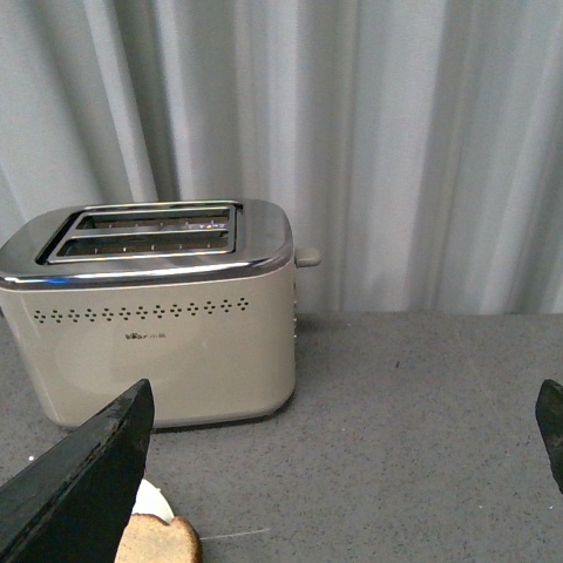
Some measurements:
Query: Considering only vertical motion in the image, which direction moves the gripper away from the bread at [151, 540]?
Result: Up
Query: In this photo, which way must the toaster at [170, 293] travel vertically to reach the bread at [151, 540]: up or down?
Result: Down
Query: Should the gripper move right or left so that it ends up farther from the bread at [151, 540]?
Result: Right
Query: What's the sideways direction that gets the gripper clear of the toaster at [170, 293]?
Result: Right
